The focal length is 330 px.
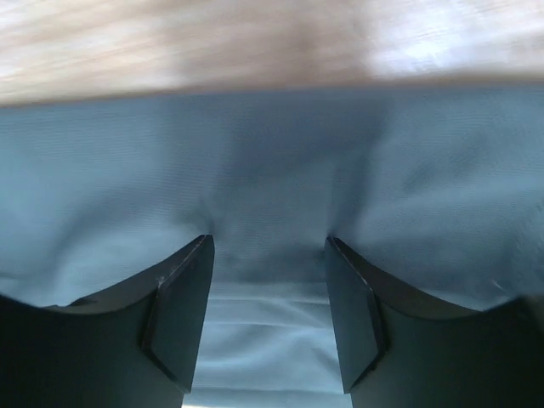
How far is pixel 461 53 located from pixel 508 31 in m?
0.013

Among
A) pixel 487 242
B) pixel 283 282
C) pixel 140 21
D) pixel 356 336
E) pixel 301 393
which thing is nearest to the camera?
pixel 356 336

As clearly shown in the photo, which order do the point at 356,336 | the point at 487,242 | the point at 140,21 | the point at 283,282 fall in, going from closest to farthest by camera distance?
the point at 356,336 → the point at 140,21 → the point at 487,242 → the point at 283,282

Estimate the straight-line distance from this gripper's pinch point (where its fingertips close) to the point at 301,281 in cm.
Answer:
2.7

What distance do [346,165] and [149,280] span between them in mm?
81

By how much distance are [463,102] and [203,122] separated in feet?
0.304

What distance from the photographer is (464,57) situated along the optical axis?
107 mm

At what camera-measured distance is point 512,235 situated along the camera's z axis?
0.439 ft

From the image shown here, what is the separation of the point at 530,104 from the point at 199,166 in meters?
0.121

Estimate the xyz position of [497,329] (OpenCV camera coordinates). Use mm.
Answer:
(27, 15, 40)

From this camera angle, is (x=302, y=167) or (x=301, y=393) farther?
(x=301, y=393)

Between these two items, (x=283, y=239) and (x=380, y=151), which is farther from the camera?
(x=283, y=239)

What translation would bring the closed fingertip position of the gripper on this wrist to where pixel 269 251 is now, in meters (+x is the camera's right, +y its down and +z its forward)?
(0.001, 0.004, 0.004)

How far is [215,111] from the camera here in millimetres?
125

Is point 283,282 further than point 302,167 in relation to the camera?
Yes

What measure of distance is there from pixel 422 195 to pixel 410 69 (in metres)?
0.048

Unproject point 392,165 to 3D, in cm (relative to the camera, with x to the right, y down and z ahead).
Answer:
(4.5, -1.4, 12.6)

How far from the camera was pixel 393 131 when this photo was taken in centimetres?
11.9

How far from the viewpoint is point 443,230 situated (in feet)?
0.450

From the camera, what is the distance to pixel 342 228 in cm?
14.2

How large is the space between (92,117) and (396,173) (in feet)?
0.401

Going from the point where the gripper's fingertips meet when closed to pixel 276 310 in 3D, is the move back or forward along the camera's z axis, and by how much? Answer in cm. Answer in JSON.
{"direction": "forward", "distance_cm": 2.1}

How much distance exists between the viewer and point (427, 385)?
0.057 meters

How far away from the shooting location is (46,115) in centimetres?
13.5

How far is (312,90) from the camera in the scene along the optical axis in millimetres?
118

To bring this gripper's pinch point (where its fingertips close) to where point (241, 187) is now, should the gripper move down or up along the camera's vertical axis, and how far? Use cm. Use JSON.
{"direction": "up", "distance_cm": 2.5}

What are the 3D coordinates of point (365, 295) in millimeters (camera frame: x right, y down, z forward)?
(23, 23, 83)
